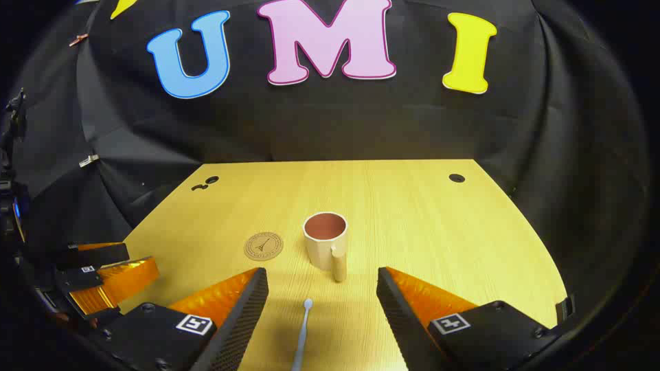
distance camera to the beige cup	384mm
closest between the white toothbrush and the round coaster at pixel column 263, row 247	The white toothbrush
the beige cup breadth	63mm
the white toothbrush at pixel column 309, row 302 ↔ the beige cup at pixel column 324, row 227 distance	154mm
